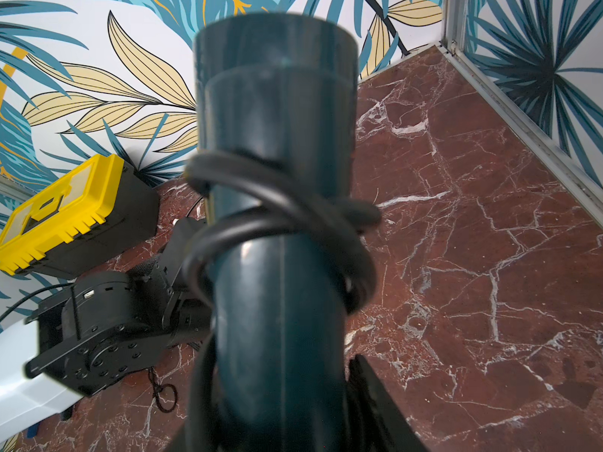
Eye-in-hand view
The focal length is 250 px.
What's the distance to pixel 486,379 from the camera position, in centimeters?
~30.7 cm
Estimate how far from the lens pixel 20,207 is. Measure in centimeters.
~64.1 cm
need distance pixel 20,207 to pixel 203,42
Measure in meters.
~0.922 m
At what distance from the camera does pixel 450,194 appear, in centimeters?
~41.6 cm
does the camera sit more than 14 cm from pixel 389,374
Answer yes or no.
yes
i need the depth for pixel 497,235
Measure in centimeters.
~36.6 cm
